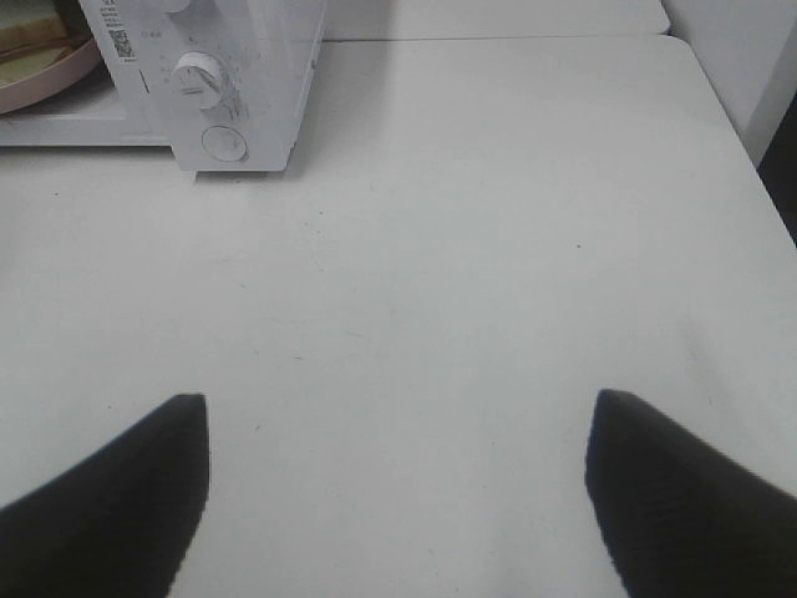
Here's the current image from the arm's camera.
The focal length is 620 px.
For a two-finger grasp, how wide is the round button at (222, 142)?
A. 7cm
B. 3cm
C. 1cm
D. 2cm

B

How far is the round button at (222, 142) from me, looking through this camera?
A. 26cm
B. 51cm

B

